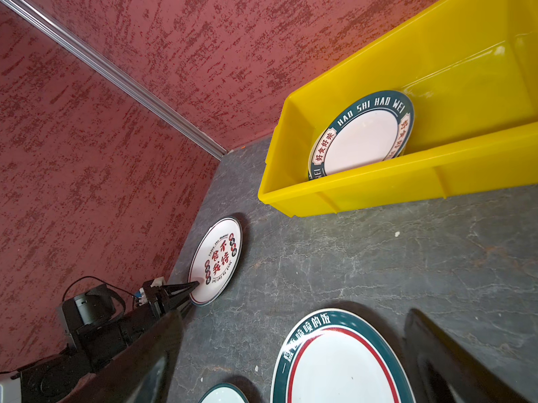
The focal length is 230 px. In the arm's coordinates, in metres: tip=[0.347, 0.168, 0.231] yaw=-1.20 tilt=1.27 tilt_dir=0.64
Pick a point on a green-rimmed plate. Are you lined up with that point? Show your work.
Green-rimmed plate: at (361, 139)
Spot straight below the gripper: (434, 372)
Error right in the image ≈ 0.011 m (measured in the arm's xy plane; from this camera angle, the point appears left of the landing spot)
Error up in the image ≈ 0.283 m
Image right, in the arm's axes = (cos(yaw), sin(yaw)) = (cos(-1.20), sin(-1.20)) = (0.362, -0.932)
Image up, in the arm's axes = (-sin(yaw), cos(yaw)) = (0.932, 0.362)
Move = error right × image right + error up × image up = 0.011 × (0.362, -0.932) + 0.283 × (0.932, 0.362) = (0.268, 0.092) m
New position = tip + move = (0.347, 0.168) + (0.268, 0.092) = (0.615, 0.260) m
Length of the move = √(0.268² + 0.092²) = 0.283 m
Lined up (within 0.02 m)? 0.283 ≥ 0.02, so no
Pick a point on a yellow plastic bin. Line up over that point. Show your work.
Yellow plastic bin: at (460, 174)
Spot straight below the gripper: (434, 372)
Error right in the image ≈ 0.096 m
Error up in the image ≈ 0.147 m
Image right, in the arm's axes = (cos(yaw), sin(yaw)) = (cos(-1.20), sin(-1.20)) = (0.362, -0.932)
Image up, in the arm's axes = (-sin(yaw), cos(yaw)) = (0.932, 0.362)
Move = error right × image right + error up × image up = 0.096 × (0.362, -0.932) + 0.147 × (0.932, 0.362) = (0.172, -0.036) m
New position = tip + move = (0.347, 0.168) + (0.172, -0.036) = (0.519, 0.132) m
Length of the move = √(0.172² + (-0.036)²) = 0.176 m
Lined up to begin with (within 0.02 m)? 0.176 ≥ 0.02, so no
